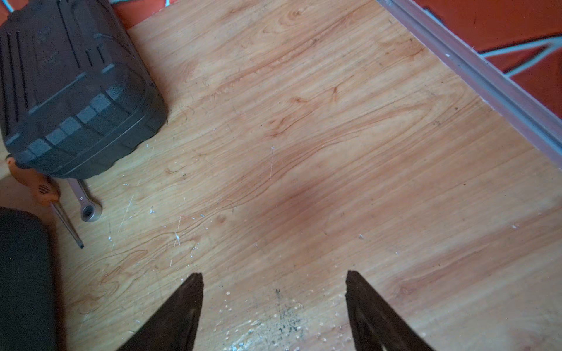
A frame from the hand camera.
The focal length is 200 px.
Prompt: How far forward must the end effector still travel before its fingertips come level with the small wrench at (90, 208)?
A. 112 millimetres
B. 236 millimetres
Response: A

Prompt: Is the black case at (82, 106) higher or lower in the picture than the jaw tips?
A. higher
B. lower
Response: A

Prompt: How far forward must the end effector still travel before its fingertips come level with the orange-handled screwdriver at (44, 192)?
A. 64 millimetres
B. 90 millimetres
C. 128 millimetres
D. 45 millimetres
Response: C

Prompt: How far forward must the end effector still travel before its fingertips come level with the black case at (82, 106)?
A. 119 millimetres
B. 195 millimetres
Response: A

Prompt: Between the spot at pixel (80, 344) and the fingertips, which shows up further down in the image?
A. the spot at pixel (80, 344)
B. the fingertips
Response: A

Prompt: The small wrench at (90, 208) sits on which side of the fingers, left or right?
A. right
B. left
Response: B

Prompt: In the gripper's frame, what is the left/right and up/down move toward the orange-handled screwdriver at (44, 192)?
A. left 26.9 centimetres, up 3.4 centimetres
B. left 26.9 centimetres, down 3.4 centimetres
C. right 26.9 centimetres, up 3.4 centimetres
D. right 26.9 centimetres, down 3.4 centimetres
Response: B

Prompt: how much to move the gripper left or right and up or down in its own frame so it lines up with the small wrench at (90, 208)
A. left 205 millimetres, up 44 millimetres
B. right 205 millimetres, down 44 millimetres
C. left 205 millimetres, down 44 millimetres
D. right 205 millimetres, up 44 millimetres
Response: C

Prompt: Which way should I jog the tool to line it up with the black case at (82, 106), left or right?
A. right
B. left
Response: B

